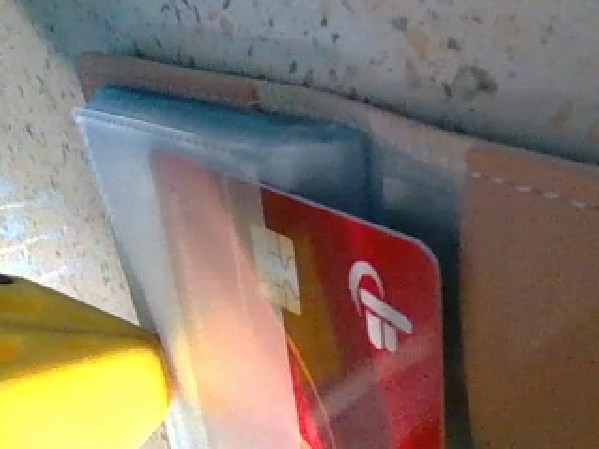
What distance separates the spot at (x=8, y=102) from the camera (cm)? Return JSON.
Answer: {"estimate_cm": 22}
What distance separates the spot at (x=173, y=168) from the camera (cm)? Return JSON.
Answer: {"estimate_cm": 11}
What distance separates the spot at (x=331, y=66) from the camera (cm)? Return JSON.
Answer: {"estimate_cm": 9}
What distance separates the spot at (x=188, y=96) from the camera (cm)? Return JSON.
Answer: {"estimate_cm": 12}
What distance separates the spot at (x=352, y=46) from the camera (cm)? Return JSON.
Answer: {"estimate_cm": 9}
